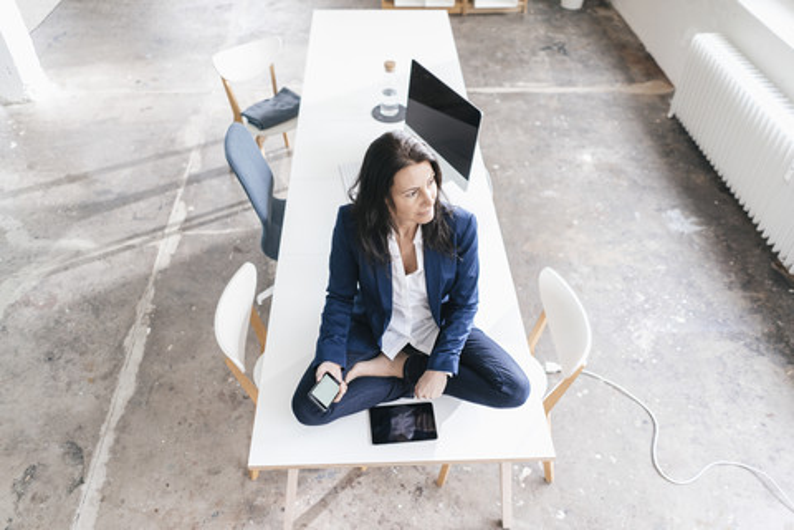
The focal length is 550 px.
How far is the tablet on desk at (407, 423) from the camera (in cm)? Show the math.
Edge pixels: (370, 425), (435, 420)
Actual span ≈ 20.0 cm
Apparent span = √((435 − 370)² + (425 − 420)²) = 65 px
Depth = focal length × actual span / apparent span = 550 × 20.0 / 65 = 169.2 cm
